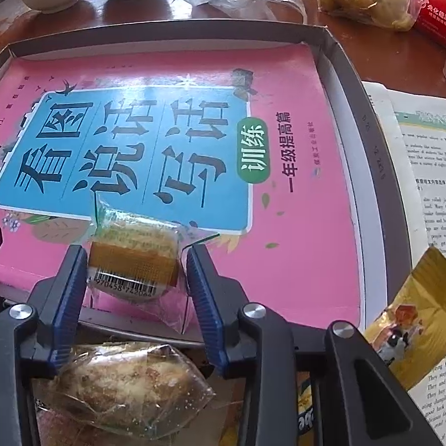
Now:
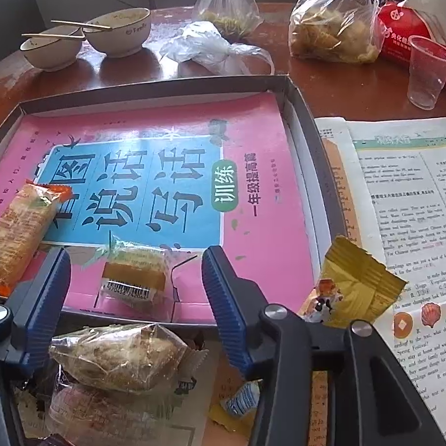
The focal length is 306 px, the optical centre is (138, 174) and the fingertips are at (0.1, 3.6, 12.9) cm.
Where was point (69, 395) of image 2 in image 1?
[51, 422]
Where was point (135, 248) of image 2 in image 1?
[136, 223]
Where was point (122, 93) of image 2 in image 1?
[129, 33]
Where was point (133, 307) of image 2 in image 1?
[133, 304]
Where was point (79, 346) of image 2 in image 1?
[64, 374]
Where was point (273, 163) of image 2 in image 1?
[311, 127]
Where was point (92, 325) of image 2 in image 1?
[82, 340]
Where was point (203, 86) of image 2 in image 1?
[226, 29]
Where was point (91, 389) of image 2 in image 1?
[78, 422]
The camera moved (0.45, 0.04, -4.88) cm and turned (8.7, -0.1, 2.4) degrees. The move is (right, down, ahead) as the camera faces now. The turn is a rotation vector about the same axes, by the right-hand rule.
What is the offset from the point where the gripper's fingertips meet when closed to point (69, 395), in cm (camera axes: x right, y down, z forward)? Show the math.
Same point in image 1: (51, 422)
Lens distortion: too large to triangulate
Depth by eye ≈ 12.0 cm
Right of the camera ≈ -3.4 cm
Down from the camera ≈ 11.0 cm
Offset = (right, down, depth) - fingertips = (-3.4, 11.0, 12.0) - (0.1, 3.6, 12.9) = (-3.5, 7.4, -0.9) cm
Between the fingers? no
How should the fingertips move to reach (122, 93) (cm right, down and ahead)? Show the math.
Same point in image 1: (129, 33)
Lens distortion: too large to triangulate
Depth by eye ≈ 31.4 cm
Right of the camera ≈ -1.7 cm
Down from the camera ≈ -8.5 cm
Offset = (right, down, depth) - fingertips = (-1.7, -8.5, 31.4) - (0.1, 3.6, 12.9) = (-1.8, -12.1, 18.5) cm
Between the fingers? no
